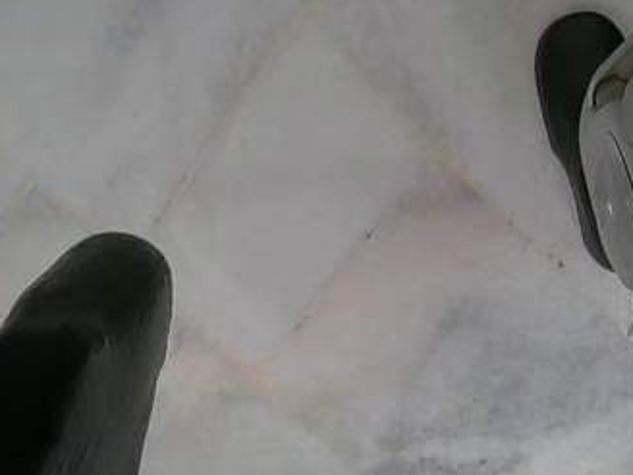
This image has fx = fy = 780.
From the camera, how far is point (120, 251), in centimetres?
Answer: ~9.6 centimetres
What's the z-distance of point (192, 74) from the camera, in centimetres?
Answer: ~59.2 centimetres
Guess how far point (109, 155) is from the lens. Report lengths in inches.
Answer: ~24.4 inches
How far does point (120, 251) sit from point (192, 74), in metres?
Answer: ~0.517 metres
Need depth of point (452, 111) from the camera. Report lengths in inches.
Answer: ~22.3 inches
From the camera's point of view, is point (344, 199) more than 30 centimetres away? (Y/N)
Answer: Y
